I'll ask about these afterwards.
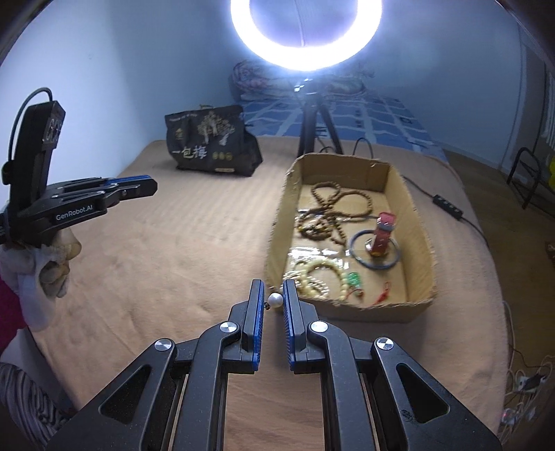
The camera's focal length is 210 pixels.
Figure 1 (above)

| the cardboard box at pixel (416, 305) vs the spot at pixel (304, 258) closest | The cardboard box at pixel (416, 305). |
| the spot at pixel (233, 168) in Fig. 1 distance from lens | 429 millimetres. |
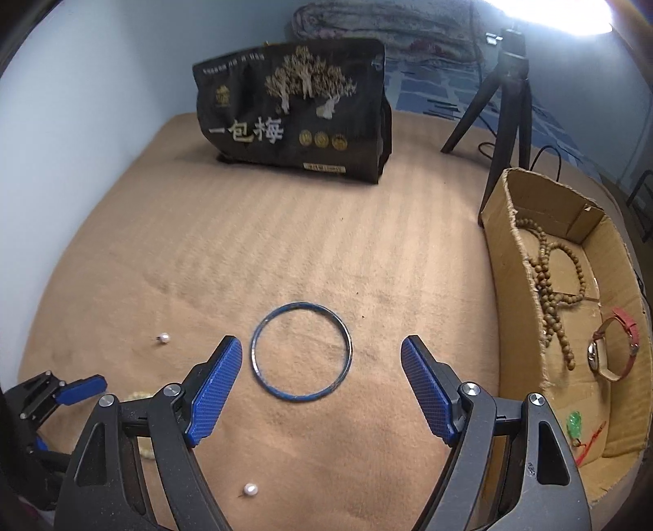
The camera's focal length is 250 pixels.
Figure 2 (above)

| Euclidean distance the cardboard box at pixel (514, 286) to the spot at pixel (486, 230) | 81 millimetres. |
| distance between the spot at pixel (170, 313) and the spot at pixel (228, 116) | 231 millimetres. |
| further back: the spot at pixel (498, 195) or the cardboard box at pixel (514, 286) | The spot at pixel (498, 195). |
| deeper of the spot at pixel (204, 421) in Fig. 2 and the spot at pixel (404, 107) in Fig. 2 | The spot at pixel (404, 107) in Fig. 2. |
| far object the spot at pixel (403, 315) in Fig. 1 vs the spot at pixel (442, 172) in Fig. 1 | The spot at pixel (442, 172) in Fig. 1. |
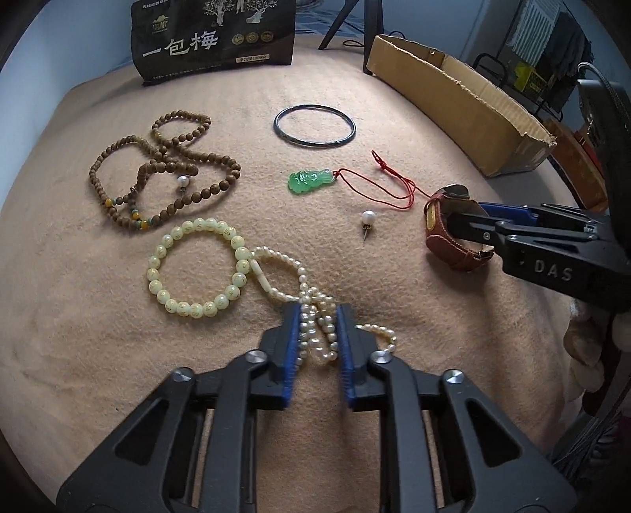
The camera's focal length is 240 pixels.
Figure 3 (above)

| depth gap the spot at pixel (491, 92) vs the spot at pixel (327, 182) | 87 millimetres. |
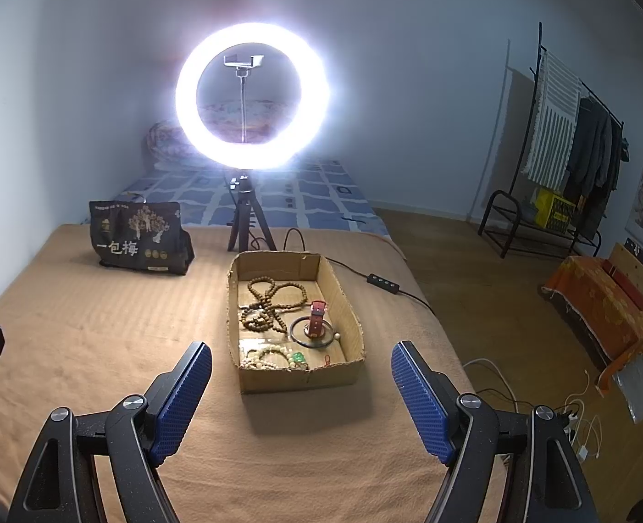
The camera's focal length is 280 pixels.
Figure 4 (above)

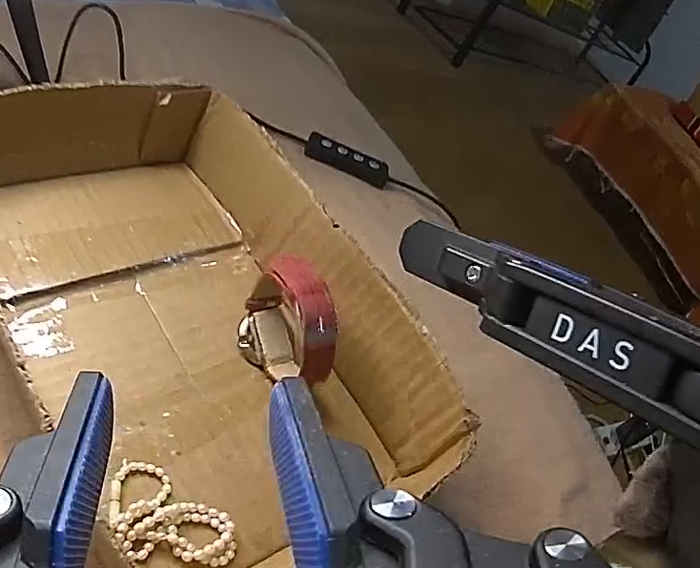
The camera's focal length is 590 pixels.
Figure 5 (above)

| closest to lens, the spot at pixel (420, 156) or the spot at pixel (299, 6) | The spot at pixel (420, 156). |
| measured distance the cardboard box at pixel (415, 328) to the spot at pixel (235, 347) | 92 millimetres. |
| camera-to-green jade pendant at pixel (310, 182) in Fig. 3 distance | 157 millimetres. |
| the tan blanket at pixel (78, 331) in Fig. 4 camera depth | 336 millimetres. |
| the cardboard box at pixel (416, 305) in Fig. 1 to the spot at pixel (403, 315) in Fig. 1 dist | 31 millimetres. |
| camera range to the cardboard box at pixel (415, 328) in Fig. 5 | 288 millimetres. |
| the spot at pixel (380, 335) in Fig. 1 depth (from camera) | 190 millimetres. |
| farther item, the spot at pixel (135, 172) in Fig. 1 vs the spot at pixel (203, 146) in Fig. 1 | The spot at pixel (135, 172) in Fig. 1. |
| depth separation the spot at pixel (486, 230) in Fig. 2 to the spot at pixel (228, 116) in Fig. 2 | 55 millimetres. |
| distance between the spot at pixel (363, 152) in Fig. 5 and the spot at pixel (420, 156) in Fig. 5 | 802 millimetres. |
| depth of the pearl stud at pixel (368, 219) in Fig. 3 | 144 millimetres. |
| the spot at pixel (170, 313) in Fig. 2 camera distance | 190 millimetres. |
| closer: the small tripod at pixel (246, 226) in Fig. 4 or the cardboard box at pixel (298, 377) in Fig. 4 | The cardboard box. |
